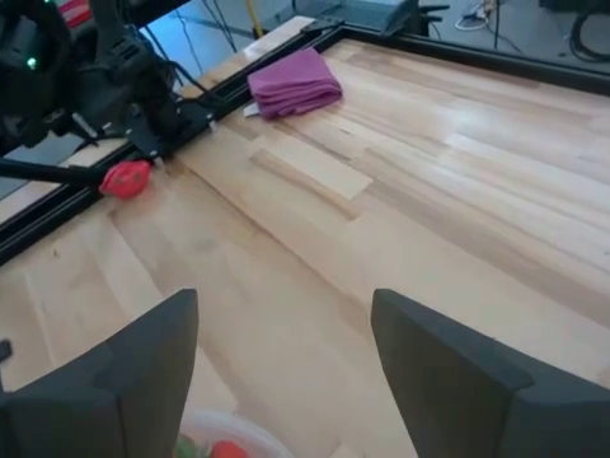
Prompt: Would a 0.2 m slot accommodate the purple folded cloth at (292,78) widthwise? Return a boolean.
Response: True

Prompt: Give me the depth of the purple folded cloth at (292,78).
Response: 0.642 m.

